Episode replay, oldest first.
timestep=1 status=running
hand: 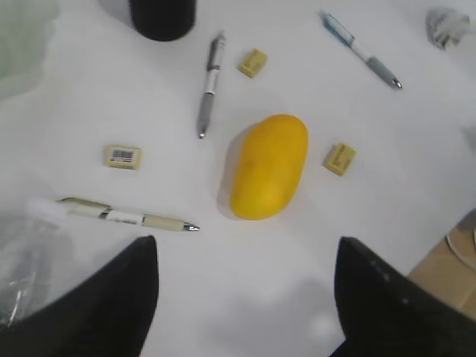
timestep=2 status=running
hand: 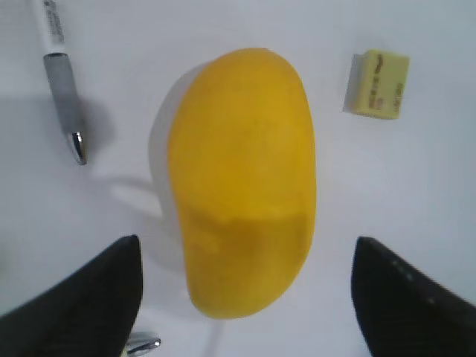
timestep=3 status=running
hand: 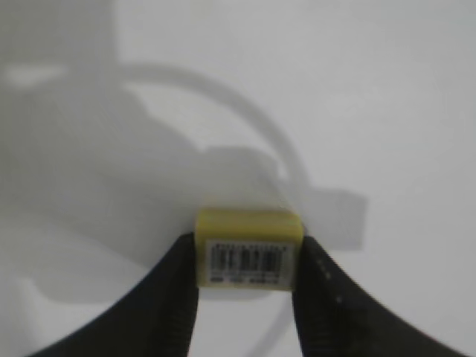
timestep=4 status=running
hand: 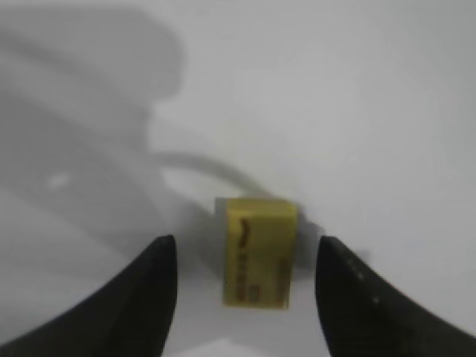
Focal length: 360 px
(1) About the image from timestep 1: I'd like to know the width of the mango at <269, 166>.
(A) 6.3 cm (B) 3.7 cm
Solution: A
